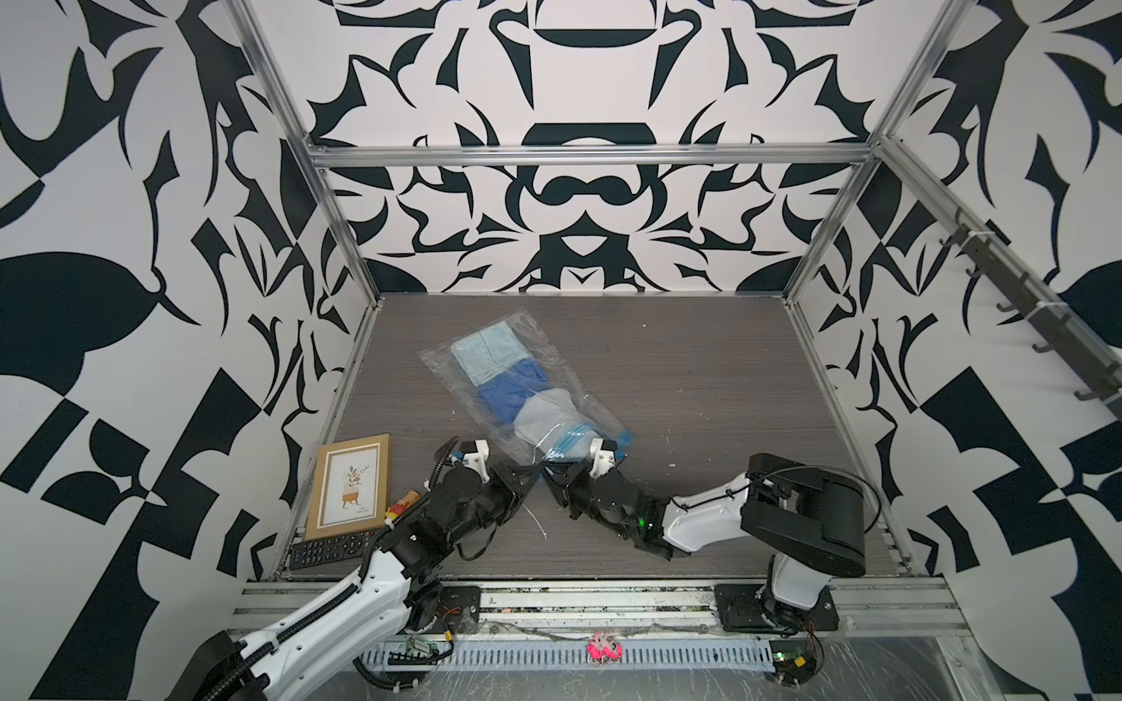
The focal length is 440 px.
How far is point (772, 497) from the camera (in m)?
0.523
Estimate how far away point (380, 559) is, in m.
0.584
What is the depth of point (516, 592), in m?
0.784
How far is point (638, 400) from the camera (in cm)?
102.1
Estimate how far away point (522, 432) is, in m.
0.920
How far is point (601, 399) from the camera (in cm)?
100.9
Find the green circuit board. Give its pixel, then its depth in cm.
(795, 662), 71.7 cm
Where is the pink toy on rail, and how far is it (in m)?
(600, 646), 0.712 m
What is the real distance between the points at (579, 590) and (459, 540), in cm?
26.0
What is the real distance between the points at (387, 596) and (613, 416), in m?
0.549
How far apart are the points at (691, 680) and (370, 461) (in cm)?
69.9
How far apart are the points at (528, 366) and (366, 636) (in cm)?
57.7
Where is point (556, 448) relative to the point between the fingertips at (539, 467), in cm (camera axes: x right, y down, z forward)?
3.1, -3.3, 0.8
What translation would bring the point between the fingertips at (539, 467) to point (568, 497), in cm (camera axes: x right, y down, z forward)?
5.2, 2.5, -8.8
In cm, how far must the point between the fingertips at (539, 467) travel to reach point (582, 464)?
10.9
